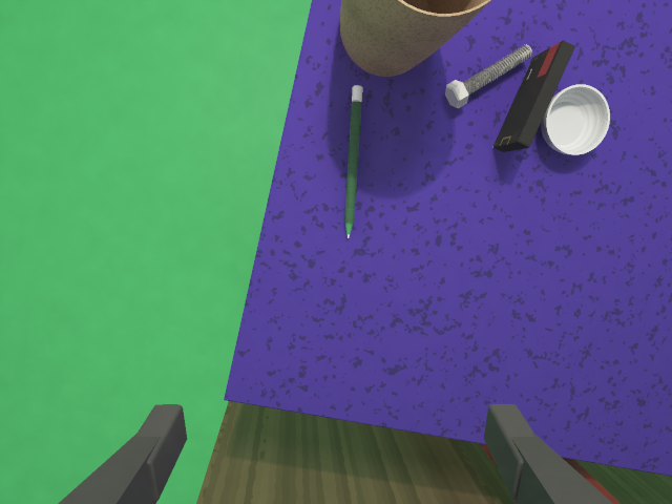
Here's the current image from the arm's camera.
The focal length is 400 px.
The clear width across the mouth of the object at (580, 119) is 5.3 centimeters.
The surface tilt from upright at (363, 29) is 2 deg.
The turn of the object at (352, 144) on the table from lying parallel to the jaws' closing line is 87 deg.
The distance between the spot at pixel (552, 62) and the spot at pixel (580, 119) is 7.4 centimeters.
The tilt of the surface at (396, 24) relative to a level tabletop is 90 deg.
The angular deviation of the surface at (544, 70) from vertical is 1 deg.
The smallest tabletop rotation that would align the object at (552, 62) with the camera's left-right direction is 67 deg.
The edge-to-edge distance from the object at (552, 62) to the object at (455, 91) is 0.6 centimeters.
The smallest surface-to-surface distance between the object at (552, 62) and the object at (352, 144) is 11.9 centimeters.
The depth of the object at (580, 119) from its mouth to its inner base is 1.9 centimeters.
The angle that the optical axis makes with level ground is 79 deg.
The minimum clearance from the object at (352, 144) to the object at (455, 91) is 6.9 centimeters.
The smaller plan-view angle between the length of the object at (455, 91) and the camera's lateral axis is 31 deg.
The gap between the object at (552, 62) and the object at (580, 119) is 1.1 centimeters.
